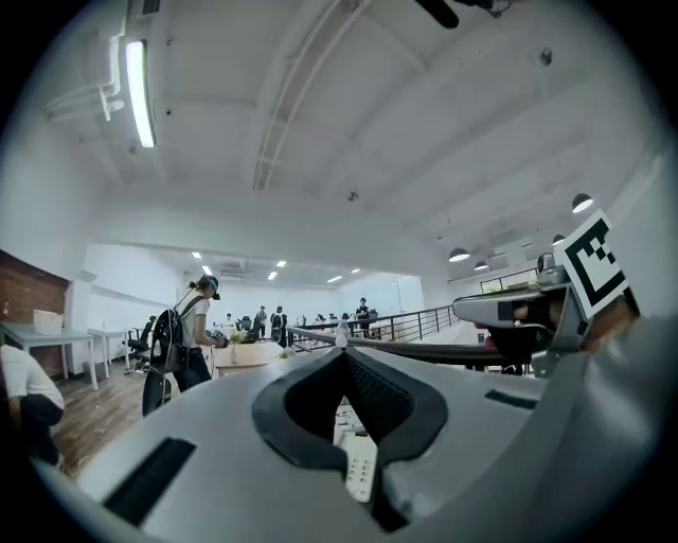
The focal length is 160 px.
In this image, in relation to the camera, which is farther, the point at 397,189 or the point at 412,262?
the point at 412,262

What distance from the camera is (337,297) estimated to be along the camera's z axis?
706.5 centimetres

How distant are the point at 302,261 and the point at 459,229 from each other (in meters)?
5.46

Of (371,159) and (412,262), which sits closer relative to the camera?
(371,159)

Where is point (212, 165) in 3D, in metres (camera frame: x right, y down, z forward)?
(-2.177, -1.797, 2.014)

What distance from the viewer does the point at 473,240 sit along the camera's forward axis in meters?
5.43

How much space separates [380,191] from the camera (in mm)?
3454

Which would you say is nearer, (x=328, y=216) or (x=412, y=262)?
(x=328, y=216)

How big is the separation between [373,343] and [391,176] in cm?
332.0

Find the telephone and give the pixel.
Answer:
(357,467)

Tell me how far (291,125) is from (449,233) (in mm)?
5909

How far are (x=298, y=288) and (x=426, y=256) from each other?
5351 millimetres

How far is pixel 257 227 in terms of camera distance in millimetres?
2644

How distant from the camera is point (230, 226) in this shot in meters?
2.37

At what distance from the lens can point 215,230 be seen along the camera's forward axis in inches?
87.50

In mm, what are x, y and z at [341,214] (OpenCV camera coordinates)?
(36, -1344, 3695)

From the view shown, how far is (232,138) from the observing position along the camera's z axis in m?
1.69

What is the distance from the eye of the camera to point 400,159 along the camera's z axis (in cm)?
258.8
